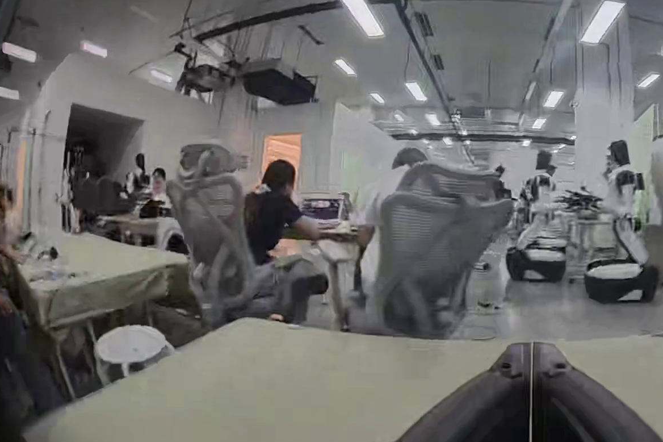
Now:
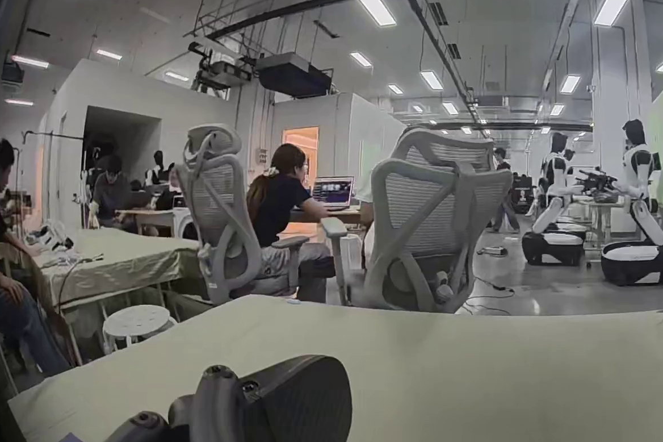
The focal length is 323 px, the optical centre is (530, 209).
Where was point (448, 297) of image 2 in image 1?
[448, 323]
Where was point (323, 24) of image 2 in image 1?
[309, 30]
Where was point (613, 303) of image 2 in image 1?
[596, 320]
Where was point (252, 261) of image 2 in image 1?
[247, 282]
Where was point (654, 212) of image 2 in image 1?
[636, 231]
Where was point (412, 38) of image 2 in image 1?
[398, 48]
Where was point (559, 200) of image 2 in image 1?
[543, 217]
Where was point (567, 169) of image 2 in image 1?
[551, 186]
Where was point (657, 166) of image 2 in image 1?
[640, 185]
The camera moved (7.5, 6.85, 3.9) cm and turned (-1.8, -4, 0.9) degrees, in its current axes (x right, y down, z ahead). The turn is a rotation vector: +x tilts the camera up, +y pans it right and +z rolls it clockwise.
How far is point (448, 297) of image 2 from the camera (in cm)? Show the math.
Match in image 1: (448, 323)
Lens distortion: too large to triangulate
Depth ≈ 105.7 cm
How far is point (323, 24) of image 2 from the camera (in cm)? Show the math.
Match in image 1: (309, 30)
Lens distortion: too large to triangulate
Depth ≈ 541.1 cm
